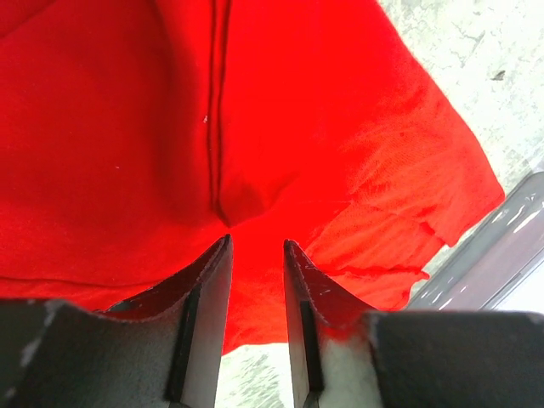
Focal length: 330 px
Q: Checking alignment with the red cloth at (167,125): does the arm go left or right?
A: left
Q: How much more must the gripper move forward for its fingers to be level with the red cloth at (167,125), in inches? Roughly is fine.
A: 1
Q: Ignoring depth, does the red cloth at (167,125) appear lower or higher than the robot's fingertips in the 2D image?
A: higher
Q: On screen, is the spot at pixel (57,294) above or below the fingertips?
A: below
